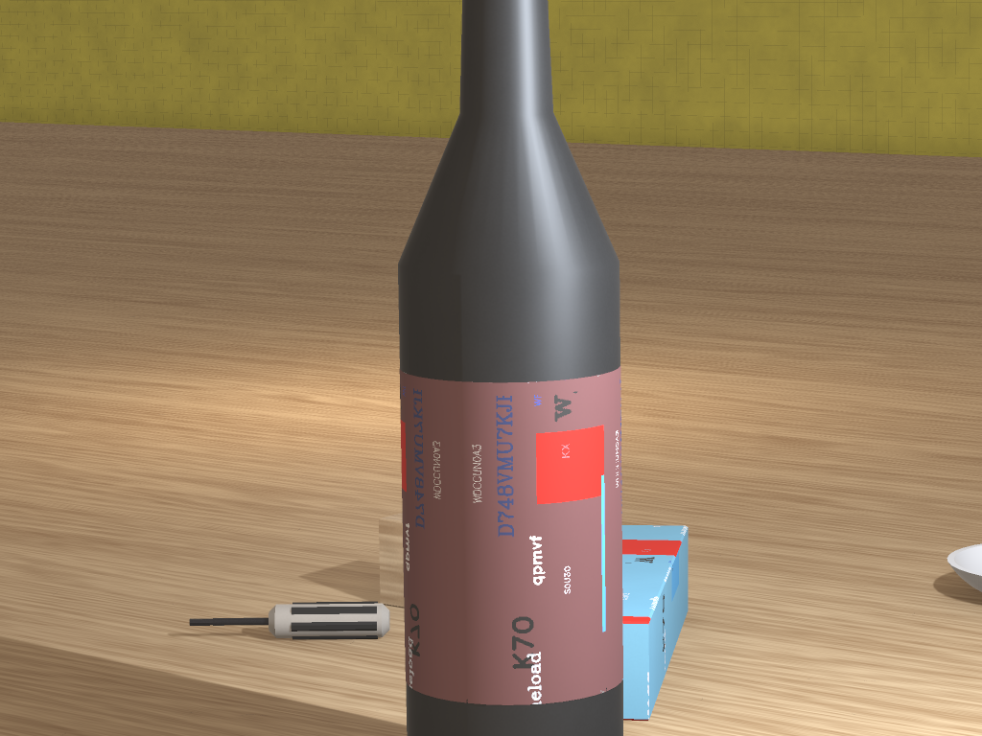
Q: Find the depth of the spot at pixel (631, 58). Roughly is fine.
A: around 412 cm
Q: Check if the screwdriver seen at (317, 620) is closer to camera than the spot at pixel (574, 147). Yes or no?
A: yes
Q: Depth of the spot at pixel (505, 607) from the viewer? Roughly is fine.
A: around 100 cm
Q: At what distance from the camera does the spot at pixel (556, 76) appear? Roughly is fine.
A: around 420 cm
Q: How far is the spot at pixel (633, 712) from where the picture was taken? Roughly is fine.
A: around 113 cm
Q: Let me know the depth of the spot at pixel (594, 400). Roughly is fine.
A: around 100 cm
